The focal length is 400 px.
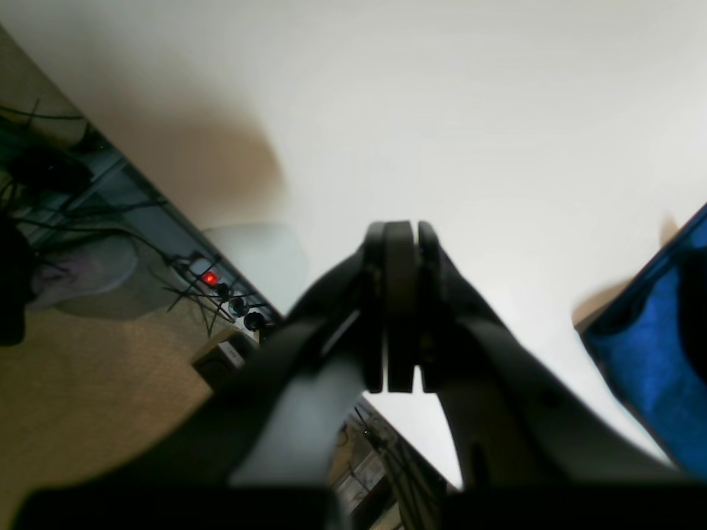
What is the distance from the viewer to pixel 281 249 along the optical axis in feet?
0.572

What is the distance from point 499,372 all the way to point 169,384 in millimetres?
962

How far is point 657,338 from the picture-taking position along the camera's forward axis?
0.188m

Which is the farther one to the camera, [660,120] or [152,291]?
[152,291]

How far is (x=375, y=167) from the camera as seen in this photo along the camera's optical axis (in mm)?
179

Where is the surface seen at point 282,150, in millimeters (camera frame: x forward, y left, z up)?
(176, 30, 49)

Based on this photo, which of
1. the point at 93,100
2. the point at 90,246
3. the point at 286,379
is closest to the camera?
the point at 286,379

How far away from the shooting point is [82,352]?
889 millimetres

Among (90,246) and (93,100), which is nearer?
(93,100)

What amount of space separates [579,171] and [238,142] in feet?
0.523

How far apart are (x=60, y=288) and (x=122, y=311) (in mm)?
116

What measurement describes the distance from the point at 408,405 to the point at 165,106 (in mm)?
163

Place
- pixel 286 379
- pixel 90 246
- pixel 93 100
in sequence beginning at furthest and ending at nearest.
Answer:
pixel 90 246
pixel 93 100
pixel 286 379

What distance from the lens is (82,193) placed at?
2.638 feet

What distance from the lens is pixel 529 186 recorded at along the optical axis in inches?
7.27

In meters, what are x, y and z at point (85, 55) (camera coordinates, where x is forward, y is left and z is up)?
(0.170, 0.106, 0.083)

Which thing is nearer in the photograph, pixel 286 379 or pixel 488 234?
pixel 286 379

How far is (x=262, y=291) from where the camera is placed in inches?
6.82

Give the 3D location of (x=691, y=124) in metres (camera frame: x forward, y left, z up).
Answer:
(0.193, -0.179, 0.075)

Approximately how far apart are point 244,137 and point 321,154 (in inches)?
1.28

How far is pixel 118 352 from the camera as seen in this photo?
896mm

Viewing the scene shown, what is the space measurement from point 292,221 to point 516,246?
104 millimetres

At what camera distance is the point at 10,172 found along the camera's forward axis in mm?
674
